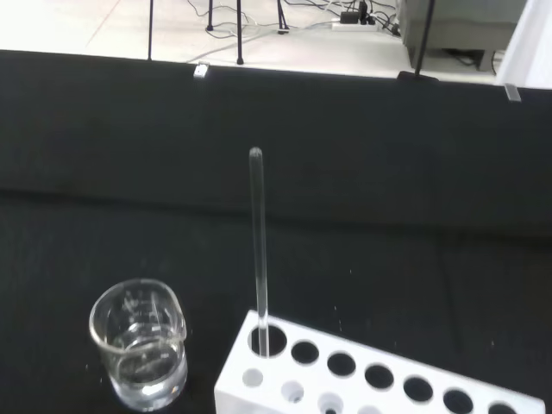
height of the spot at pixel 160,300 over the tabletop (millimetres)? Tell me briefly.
Its height is 80 mm.
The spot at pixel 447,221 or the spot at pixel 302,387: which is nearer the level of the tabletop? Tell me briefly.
The spot at pixel 447,221 is lower.
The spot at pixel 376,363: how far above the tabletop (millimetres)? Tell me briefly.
It's 88 mm up.
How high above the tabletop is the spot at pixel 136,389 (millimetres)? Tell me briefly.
It's 39 mm up.
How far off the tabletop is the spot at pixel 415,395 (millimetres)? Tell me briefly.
Its height is 85 mm.
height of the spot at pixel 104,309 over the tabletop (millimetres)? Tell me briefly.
It's 89 mm up.
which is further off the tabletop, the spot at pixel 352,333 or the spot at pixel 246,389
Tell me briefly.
It's the spot at pixel 246,389.
